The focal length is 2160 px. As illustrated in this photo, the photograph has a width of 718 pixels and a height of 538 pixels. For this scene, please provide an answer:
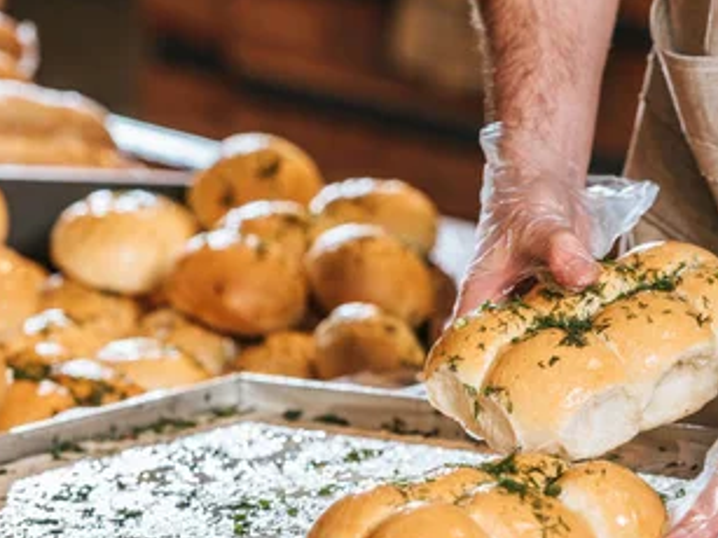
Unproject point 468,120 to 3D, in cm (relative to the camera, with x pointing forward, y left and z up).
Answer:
(644, -33, 44)

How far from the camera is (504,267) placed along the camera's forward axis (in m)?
2.15

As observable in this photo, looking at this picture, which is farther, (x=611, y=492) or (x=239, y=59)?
(x=239, y=59)

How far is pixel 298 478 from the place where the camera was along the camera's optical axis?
210 centimetres

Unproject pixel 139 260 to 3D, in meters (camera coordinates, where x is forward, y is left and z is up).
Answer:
(3.01, 0.30, 0.01)

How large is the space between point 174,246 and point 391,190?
35 centimetres

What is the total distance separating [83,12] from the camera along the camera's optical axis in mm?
10056

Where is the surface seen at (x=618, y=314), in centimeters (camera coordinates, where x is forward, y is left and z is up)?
(195, -23, -4)

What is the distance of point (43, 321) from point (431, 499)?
118 cm

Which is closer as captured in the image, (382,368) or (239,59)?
(382,368)

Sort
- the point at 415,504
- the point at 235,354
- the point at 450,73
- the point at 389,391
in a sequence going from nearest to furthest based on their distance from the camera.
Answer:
the point at 415,504 → the point at 389,391 → the point at 235,354 → the point at 450,73

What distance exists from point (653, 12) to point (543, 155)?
30 centimetres

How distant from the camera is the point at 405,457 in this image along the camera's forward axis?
2.16m

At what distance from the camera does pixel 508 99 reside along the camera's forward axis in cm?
242

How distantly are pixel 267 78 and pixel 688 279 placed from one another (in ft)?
16.9

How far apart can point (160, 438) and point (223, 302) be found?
0.63m

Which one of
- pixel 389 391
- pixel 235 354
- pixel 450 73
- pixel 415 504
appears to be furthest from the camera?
pixel 450 73

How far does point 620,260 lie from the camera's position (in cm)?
206

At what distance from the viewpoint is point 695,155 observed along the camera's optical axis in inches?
93.2

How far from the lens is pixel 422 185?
670 centimetres

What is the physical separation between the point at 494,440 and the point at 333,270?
3.38 ft

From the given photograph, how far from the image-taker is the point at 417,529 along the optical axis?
1640 mm

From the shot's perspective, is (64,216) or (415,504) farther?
(64,216)
